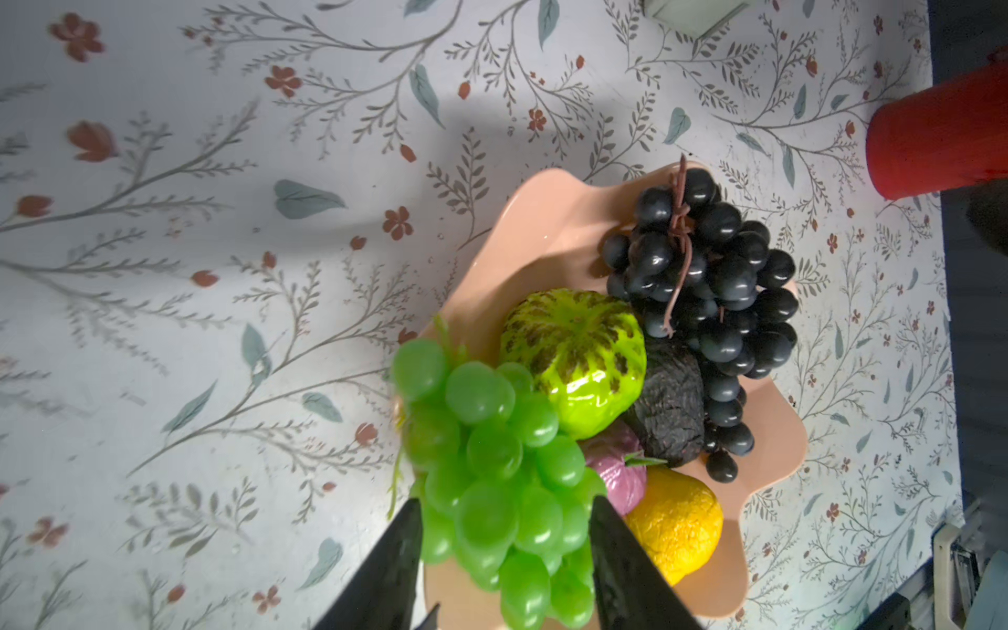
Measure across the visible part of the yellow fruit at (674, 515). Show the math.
Physical span ≈ 5.2 cm
Edge pixels: (647, 479), (707, 560)
Span in the image = sqrt((707 - 647)^2 + (560 - 479)^2) = 101 px
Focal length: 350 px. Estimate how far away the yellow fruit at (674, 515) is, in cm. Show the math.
Depth = focal length * physical span / span in the image = 350 * 5.2 / 101 = 18.0 cm
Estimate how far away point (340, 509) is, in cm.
19.1
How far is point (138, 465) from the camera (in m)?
0.160
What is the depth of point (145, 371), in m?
0.159
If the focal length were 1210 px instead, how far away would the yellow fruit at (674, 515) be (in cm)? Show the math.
Depth = focal length * physical span / span in the image = 1210 * 5.2 / 101 = 62.3 cm
